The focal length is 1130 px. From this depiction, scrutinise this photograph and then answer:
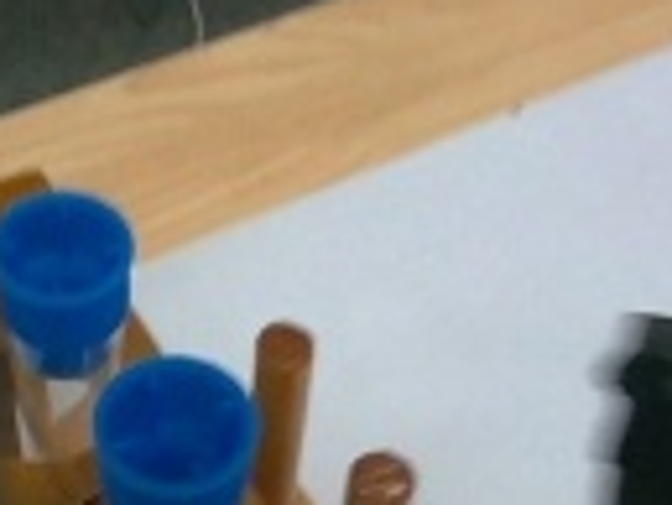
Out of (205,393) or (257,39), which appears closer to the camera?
(205,393)

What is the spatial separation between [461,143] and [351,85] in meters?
0.062

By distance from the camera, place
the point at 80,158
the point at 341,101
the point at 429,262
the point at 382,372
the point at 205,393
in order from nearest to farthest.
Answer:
the point at 205,393 < the point at 382,372 < the point at 429,262 < the point at 80,158 < the point at 341,101

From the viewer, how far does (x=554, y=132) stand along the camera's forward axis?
1.109 ft

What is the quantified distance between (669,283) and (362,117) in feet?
0.380

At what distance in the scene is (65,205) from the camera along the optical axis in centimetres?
12.8

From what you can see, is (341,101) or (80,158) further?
(341,101)

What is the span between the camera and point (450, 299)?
290 mm

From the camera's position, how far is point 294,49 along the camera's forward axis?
15.47 inches

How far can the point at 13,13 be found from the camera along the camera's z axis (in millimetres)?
1427

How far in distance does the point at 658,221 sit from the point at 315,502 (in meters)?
0.131

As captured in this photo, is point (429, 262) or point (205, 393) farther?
point (429, 262)

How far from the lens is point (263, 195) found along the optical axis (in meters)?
0.341

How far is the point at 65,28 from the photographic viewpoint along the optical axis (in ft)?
4.622

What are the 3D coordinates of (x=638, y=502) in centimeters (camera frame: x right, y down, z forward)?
(2.5, 2.1, 9.6)

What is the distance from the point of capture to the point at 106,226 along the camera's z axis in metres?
0.128

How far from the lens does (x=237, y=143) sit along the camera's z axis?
0.358 m

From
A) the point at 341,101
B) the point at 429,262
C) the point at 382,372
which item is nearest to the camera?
the point at 382,372

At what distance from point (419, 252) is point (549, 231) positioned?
3.6 cm

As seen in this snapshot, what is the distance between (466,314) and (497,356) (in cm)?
1.4

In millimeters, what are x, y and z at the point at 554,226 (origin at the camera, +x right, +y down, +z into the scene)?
(57, -6, 312)

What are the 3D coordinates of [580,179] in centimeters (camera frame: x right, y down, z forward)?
(6.6, -1.9, 32.6)

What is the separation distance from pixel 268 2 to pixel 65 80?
28.7 centimetres
